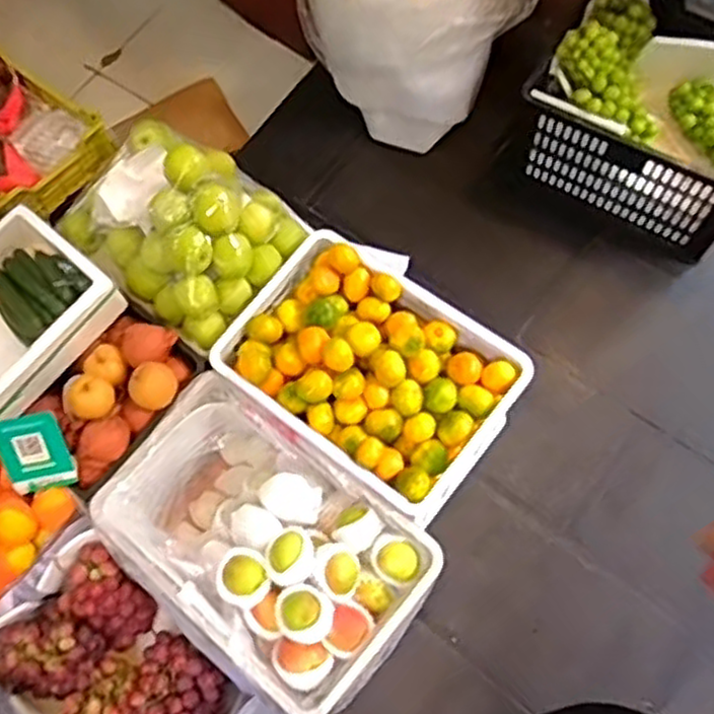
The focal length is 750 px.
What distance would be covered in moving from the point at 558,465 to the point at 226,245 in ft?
2.671

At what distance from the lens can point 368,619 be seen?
126.1 cm

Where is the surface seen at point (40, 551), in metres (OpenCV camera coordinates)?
(-0.582, 0.358, 1.302)

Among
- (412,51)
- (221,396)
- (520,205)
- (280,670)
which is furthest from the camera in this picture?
(520,205)

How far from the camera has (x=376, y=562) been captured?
4.253 ft

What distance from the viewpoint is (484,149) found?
186.5 centimetres

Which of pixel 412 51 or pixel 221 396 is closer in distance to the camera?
pixel 221 396

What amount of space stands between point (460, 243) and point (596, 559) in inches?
33.34

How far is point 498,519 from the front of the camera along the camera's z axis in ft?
5.115

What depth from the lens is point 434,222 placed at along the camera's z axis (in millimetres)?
1975

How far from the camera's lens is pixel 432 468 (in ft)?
4.354

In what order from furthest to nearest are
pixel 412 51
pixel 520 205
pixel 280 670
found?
1. pixel 520 205
2. pixel 412 51
3. pixel 280 670

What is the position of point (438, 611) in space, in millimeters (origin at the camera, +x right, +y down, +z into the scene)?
(159, 517, 1522)

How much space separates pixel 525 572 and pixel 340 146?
3.730ft

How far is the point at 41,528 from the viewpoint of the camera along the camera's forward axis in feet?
4.284

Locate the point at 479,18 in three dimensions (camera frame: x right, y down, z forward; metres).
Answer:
(0.255, -0.729, 1.706)

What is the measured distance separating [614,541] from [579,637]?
0.663 ft

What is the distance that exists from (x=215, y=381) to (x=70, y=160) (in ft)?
2.125

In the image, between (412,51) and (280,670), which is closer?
(280,670)

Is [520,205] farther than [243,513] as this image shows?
Yes

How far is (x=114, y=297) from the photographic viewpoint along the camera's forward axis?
142.4 cm

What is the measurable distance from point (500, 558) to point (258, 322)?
2.236ft

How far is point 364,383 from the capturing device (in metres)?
1.370
